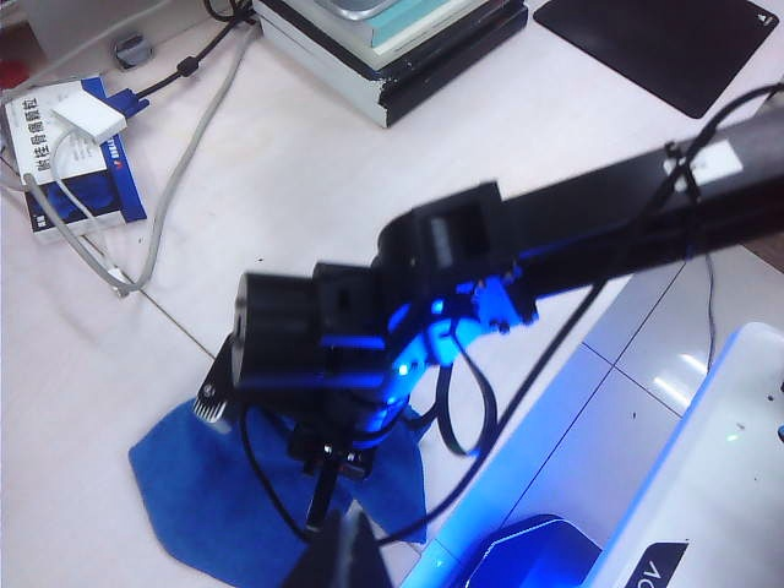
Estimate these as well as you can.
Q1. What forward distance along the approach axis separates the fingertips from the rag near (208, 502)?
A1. 9.3 inches

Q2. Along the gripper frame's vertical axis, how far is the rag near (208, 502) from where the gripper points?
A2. Down by 10.8 inches

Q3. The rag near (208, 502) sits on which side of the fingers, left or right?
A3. Left

